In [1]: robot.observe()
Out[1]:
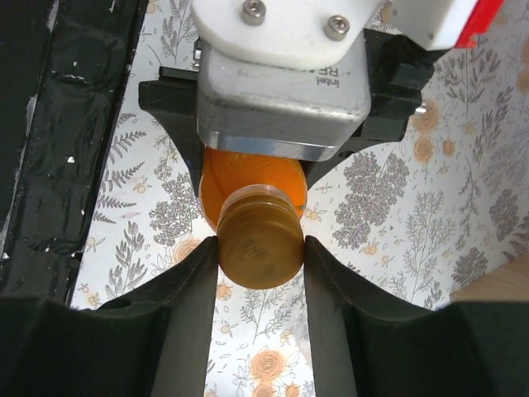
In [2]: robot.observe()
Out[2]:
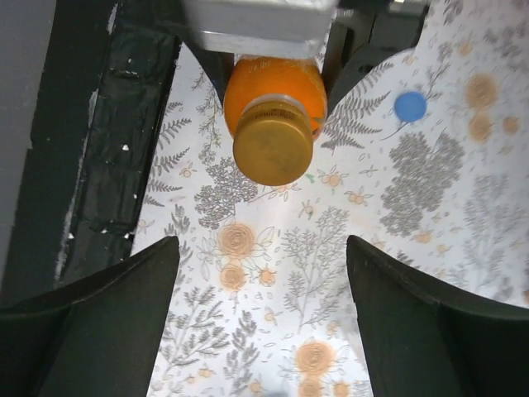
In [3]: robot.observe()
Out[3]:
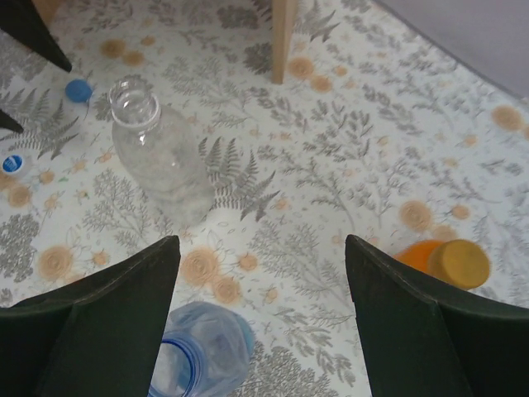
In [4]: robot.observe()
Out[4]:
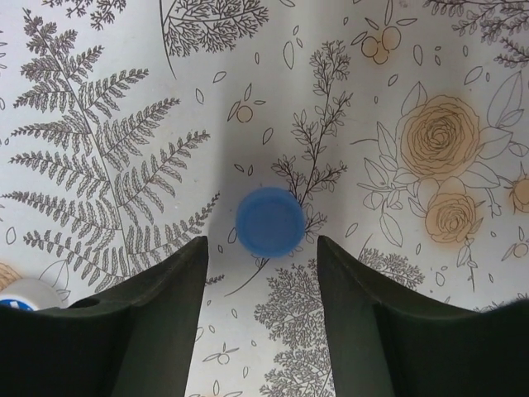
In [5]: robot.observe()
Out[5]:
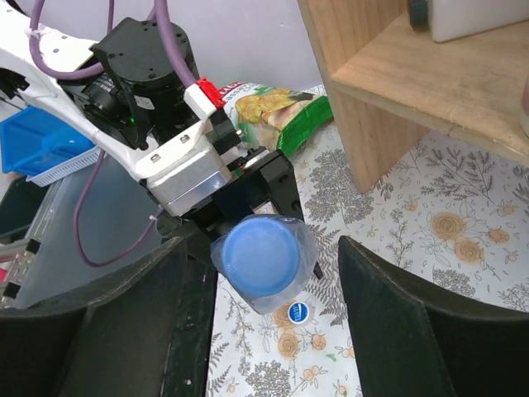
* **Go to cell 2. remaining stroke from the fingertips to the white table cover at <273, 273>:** 9.5cm.
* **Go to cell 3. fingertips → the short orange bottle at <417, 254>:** 20.7cm.
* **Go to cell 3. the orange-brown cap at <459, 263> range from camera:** 25.4cm.
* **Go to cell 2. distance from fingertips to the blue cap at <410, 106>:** 29.3cm.
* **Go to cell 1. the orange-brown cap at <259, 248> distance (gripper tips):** 1.0cm.
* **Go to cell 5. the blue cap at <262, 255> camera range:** 12.9cm.
